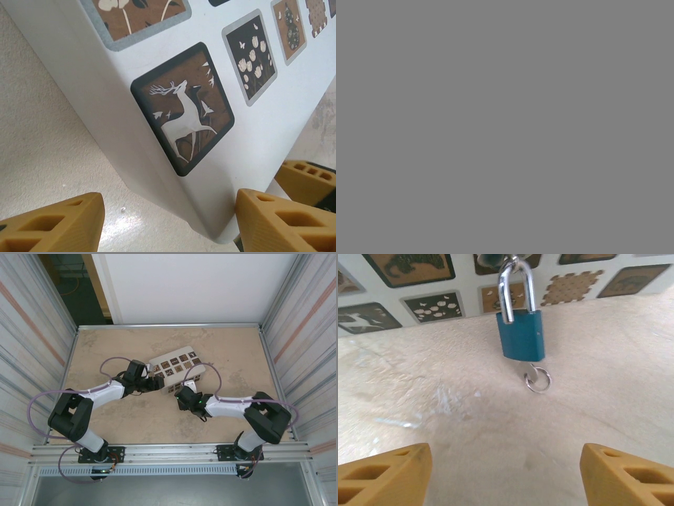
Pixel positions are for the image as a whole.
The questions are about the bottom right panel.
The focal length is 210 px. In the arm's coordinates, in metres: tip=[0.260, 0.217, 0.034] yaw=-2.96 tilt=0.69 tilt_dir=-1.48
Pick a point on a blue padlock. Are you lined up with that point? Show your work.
Blue padlock: at (520, 335)
Spot straight below the gripper: (503, 447)
Offset right in the picture ≈ 0.006 m
Offset up in the picture ≈ 0.056 m
Picture right, in the arm's axes = (cos(yaw), sin(yaw)) = (cos(-2.96), sin(-2.96)) = (-0.984, -0.181)
Picture up, in the arm's axes = (-sin(yaw), cos(yaw)) = (0.181, -0.984)
Move = offset right × picture right + offset up × picture up = 0.006 × (-0.984, -0.181) + 0.056 × (0.181, -0.984) = (0.004, -0.056) m
Goal = tip + move = (0.260, 0.217) + (0.004, -0.056) = (0.264, 0.161) m
Length of the move = √(0.004² + (-0.056)²) = 0.056 m
Lined up (within 0.02 m)? 0.056 ≥ 0.02, so no
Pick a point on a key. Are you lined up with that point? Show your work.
Key: at (533, 375)
Spot straight below the gripper: (503, 447)
Offset right in the picture ≈ 0.017 m
Offset up in the picture ≈ 0.042 m
Picture right, in the arm's axes = (cos(yaw), sin(yaw)) = (cos(-2.96), sin(-2.96)) = (-0.984, -0.181)
Picture up, in the arm's axes = (-sin(yaw), cos(yaw)) = (0.181, -0.984)
Move = offset right × picture right + offset up × picture up = 0.017 × (-0.984, -0.181) + 0.042 × (0.181, -0.984) = (-0.009, -0.044) m
Goal = tip + move = (0.260, 0.217) + (-0.009, -0.044) = (0.251, 0.173) m
Length of the move = √((-0.009)² + (-0.044)²) = 0.045 m
Lined up (within 0.02 m)? 0.045 ≥ 0.02, so no
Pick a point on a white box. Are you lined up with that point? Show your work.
White box: at (469, 303)
Spot straight below the gripper: (503, 447)
Offset right in the picture ≈ -0.020 m
Offset up in the picture ≈ 0.077 m
Picture right, in the arm's axes = (cos(yaw), sin(yaw)) = (cos(-2.96), sin(-2.96)) = (-0.984, -0.181)
Picture up, in the arm's axes = (-sin(yaw), cos(yaw)) = (0.181, -0.984)
Move = offset right × picture right + offset up × picture up = -0.020 × (-0.984, -0.181) + 0.077 × (0.181, -0.984) = (0.034, -0.072) m
Goal = tip + move = (0.260, 0.217) + (0.034, -0.072) = (0.294, 0.145) m
Length of the move = √(0.034² + (-0.072)²) = 0.080 m
Lined up (within 0.02 m)? 0.080 ≥ 0.02, so no
